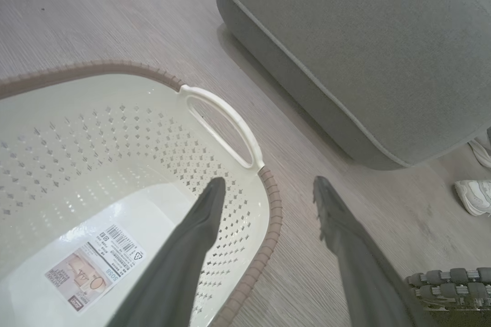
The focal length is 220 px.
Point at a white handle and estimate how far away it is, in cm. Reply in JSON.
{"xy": [189, 93], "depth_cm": 22.3}
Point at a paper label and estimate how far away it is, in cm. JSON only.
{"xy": [84, 276], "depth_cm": 22.6}
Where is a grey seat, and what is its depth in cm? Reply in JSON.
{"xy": [405, 71], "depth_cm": 32.4}
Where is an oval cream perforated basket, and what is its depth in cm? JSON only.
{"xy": [106, 152], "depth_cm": 25.9}
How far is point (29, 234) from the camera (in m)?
0.216
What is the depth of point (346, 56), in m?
0.364
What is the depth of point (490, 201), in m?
0.656
